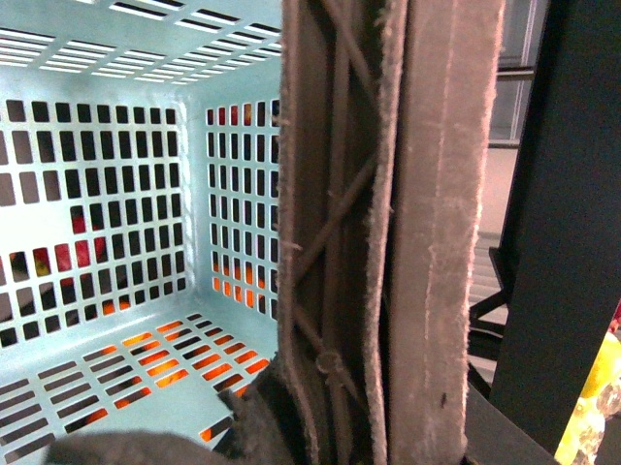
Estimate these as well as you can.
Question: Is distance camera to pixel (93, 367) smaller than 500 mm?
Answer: yes

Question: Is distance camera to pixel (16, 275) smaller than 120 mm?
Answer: no

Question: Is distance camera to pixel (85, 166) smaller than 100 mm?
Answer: no

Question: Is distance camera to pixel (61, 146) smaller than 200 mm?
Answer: no

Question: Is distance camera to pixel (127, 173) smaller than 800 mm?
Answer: yes

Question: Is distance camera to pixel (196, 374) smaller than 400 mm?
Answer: yes

